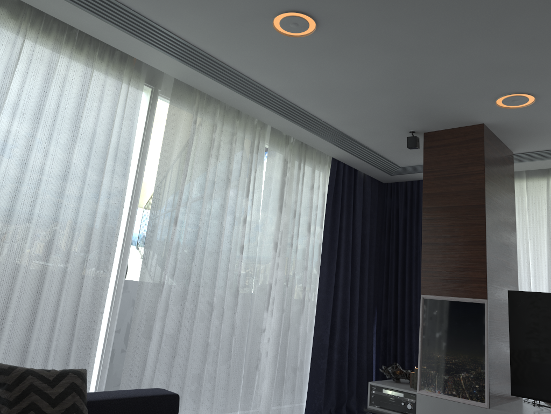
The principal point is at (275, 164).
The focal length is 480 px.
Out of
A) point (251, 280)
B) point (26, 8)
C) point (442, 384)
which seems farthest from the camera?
point (251, 280)

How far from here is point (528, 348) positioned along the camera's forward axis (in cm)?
327

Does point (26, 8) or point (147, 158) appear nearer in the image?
point (26, 8)

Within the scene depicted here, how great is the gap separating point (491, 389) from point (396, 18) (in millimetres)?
2568

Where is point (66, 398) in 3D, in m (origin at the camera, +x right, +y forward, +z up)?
(-0.91, 2.07, -1.01)

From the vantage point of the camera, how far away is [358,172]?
5.39m

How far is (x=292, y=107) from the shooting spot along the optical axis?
151 inches

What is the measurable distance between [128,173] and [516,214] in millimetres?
3835

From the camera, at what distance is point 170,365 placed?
3283 mm

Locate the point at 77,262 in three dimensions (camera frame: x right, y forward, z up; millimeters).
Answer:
(-1230, 2949, -605)

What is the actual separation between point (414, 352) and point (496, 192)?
2143mm

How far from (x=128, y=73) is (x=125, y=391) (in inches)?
79.9

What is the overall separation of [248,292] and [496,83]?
8.07ft

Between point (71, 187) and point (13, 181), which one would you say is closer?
point (13, 181)

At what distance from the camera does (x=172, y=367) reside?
10.8 feet

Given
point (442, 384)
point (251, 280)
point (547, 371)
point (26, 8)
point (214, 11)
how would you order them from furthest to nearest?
point (251, 280), point (442, 384), point (547, 371), point (26, 8), point (214, 11)

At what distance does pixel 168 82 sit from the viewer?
3792 mm

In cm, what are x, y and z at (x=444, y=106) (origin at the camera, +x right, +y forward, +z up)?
(126, 353, 43)

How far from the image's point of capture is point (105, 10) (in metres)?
2.76

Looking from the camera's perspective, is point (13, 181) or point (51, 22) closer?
point (13, 181)

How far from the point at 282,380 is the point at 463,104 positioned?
2.73m

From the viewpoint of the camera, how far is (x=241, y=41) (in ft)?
9.62

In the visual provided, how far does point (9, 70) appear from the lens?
272 cm
